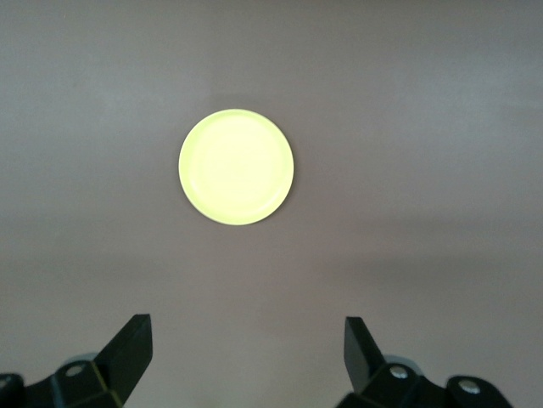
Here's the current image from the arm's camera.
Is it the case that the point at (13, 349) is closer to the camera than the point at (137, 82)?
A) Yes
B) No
B)
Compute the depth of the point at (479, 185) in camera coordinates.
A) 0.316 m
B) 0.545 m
B)
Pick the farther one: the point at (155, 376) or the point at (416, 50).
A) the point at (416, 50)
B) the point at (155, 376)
B)
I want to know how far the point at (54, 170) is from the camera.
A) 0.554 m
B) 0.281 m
A)
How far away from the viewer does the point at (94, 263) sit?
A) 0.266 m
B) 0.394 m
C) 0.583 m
C)
